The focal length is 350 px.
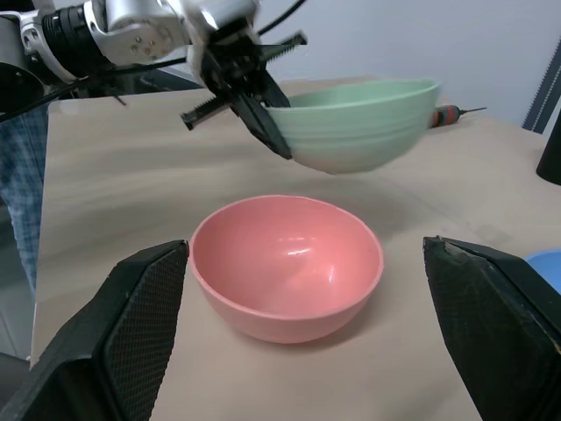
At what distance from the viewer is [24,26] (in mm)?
290

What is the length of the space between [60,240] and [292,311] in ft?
0.740

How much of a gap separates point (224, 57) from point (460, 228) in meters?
0.288

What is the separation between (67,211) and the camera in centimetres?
35.1

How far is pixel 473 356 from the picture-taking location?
0.243 feet

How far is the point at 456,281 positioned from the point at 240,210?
0.668ft

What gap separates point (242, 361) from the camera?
221 millimetres

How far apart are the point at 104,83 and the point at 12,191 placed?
0.742 meters

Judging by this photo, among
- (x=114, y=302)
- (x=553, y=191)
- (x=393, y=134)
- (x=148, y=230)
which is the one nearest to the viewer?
(x=114, y=302)

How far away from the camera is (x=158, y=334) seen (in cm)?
7.7

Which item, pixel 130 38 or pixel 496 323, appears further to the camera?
pixel 130 38

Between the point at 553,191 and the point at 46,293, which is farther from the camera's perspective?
the point at 553,191

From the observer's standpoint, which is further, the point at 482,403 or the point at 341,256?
the point at 341,256

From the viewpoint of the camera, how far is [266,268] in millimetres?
283

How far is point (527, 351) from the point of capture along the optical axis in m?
0.060

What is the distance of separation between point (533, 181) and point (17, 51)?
60.3 centimetres

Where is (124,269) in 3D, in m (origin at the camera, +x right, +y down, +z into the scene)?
(-0.033, 0.013, 0.074)

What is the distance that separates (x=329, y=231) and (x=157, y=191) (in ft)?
0.684

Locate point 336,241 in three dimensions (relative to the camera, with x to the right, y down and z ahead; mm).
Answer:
(50, 26, 289)

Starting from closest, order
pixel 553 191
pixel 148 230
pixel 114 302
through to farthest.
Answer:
pixel 114 302
pixel 148 230
pixel 553 191

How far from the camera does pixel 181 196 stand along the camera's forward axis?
38.1cm

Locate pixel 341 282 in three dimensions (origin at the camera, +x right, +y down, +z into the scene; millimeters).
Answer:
(52, 58, 274)

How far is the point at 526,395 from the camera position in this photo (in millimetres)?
61
